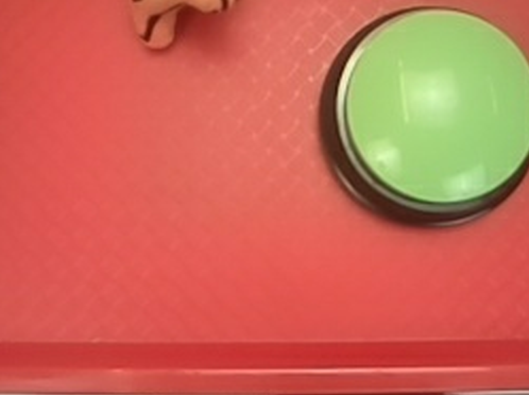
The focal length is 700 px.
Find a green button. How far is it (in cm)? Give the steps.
Location: (436, 107)
Edges: (359, 44), (522, 167)
Apparent size = sqrt((522 - 359)^2 + (167 - 44)^2) = 204 px
True size ≈ 7.3 cm
Distance = focal length * true size / apparent size = 700 * 7.3 / 204 = 25.0 cm
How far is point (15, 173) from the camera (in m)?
0.280
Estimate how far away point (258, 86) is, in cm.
28.4
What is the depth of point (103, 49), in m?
0.284
